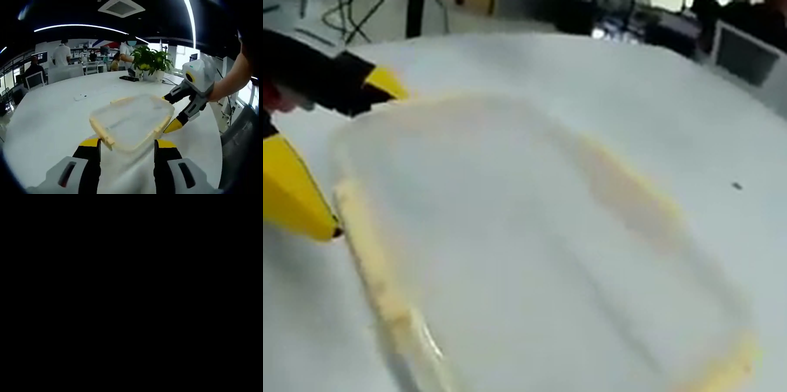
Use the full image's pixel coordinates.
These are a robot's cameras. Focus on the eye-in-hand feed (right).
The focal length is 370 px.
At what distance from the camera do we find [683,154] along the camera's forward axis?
35.7 cm

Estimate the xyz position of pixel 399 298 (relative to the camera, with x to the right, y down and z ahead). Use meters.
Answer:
(-0.039, 0.030, 0.107)

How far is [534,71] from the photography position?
465mm

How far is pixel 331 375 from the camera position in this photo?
0.128m

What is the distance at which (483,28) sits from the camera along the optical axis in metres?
3.916

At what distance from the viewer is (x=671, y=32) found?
12.878 ft

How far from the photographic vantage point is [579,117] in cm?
36.9

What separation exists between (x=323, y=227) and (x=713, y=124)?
503 millimetres

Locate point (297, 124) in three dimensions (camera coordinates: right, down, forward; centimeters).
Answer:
(-20.5, -7.6, 28.8)

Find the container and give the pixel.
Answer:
(543, 279)

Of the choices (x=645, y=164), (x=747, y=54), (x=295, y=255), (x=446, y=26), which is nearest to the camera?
(x=295, y=255)

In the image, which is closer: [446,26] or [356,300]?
[356,300]

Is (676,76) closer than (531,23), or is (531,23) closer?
(676,76)

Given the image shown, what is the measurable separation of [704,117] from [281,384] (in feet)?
1.822

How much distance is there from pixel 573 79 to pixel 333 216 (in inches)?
16.32

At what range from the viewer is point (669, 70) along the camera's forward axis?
691 mm

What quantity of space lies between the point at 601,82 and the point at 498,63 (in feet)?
0.461

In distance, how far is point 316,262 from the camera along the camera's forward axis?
0.174 metres
